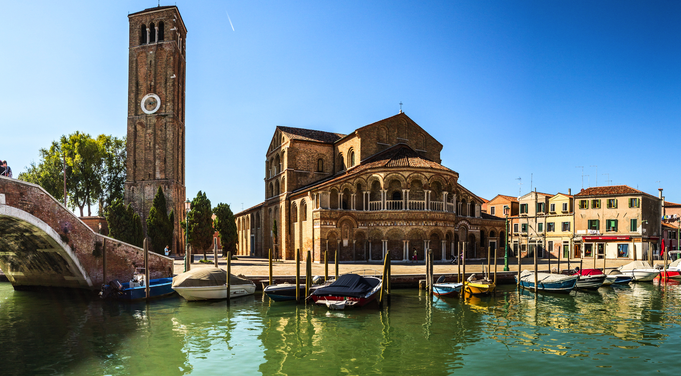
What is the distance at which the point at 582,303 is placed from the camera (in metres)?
20.7

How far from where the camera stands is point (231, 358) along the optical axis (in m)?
11.0

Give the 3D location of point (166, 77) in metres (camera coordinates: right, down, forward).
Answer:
(-15.66, -9.96, 41.27)

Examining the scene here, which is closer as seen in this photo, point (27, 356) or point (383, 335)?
point (27, 356)

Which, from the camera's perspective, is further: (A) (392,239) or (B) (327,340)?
(A) (392,239)

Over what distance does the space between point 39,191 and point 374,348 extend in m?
14.2

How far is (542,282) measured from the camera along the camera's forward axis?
2390cm

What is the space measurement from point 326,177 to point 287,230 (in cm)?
650

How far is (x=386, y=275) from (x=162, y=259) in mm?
11063

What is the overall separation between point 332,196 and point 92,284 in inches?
719

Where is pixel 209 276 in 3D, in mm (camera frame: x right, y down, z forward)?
(-5550, 3770, 19468)

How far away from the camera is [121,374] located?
951cm

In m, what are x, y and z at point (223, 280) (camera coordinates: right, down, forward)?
(-5.02, 3.99, 19.77)

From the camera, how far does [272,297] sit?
782 inches

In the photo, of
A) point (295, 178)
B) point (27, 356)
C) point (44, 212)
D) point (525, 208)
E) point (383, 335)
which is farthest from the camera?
point (525, 208)

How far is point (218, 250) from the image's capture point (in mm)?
43090

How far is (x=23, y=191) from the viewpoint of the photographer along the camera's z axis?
16677 millimetres

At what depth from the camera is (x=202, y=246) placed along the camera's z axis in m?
33.7

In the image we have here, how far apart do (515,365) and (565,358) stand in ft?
5.42

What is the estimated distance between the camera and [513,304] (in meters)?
19.9

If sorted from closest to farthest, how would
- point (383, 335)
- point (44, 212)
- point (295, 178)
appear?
1. point (383, 335)
2. point (44, 212)
3. point (295, 178)

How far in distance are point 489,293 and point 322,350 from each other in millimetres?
12681
